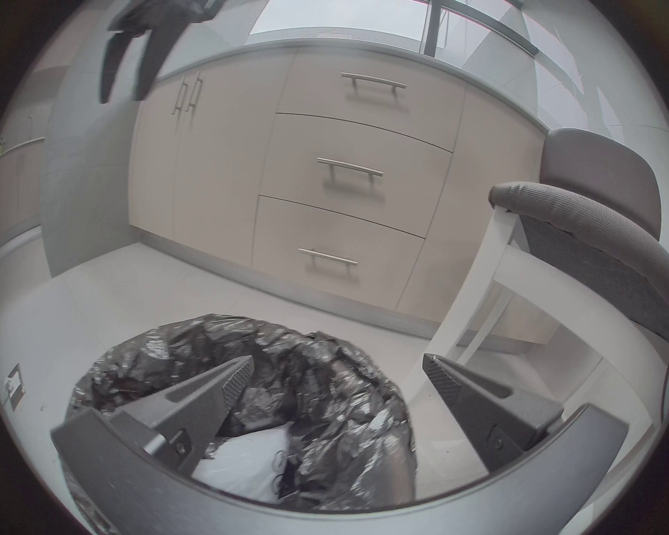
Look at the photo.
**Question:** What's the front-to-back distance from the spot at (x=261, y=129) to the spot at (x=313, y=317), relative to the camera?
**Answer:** Approximately 188 millimeters

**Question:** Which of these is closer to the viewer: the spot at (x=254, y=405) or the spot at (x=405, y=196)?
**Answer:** The spot at (x=254, y=405)

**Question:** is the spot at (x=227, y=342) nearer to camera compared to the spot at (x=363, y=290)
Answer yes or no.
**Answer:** Yes

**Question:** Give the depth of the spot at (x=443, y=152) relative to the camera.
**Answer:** Approximately 339 millimeters

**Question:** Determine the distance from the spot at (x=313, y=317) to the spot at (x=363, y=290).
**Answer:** Approximately 191 millimeters

